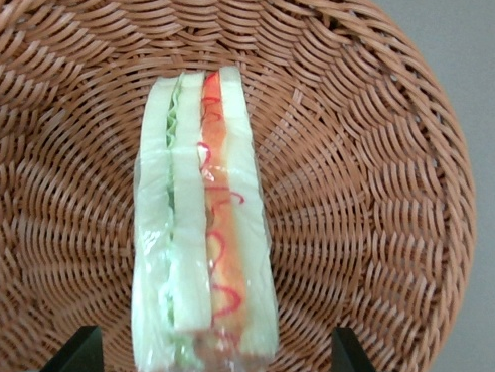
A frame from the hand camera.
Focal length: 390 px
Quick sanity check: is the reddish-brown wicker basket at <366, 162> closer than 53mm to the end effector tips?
No.
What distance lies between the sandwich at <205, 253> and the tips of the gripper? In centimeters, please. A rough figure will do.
4cm.
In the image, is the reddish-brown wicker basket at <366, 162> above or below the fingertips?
Above.
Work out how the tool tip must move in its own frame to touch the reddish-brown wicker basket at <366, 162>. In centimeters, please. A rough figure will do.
Right: 8cm / up: 7cm / forward: 8cm.
